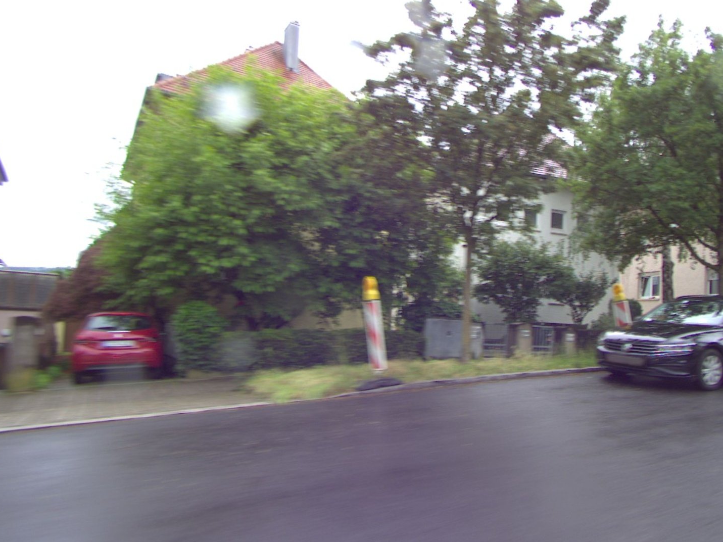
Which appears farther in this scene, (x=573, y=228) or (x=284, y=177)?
(x=573, y=228)

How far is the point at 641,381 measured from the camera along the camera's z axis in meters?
7.87

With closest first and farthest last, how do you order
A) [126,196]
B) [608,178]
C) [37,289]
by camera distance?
[126,196] < [608,178] < [37,289]

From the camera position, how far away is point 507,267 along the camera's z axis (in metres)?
17.0

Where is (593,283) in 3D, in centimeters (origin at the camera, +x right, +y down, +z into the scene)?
(942, 46, 1986)

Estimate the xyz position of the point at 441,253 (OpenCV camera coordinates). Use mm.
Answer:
(2171, -456, 13472)

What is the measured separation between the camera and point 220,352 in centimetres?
1064

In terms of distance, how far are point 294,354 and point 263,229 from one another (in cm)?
280

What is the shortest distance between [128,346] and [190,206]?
3082 mm

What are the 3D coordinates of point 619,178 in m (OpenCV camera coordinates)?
(6.56, -2.27, 12.49)

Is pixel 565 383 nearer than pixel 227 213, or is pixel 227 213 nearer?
pixel 565 383

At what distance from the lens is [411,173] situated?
11.4 m

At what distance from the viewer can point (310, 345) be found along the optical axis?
37.9ft

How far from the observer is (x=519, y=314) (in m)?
17.4

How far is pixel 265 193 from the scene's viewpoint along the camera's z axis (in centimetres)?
1079

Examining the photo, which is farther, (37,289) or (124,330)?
(37,289)

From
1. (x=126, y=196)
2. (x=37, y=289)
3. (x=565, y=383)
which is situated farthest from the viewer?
(x=37, y=289)

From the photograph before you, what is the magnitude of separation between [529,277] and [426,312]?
8.17 meters

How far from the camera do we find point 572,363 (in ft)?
30.5

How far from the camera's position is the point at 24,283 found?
17.7m

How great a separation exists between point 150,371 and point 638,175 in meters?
14.4

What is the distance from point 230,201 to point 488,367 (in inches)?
236

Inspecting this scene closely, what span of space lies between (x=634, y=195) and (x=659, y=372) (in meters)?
6.25
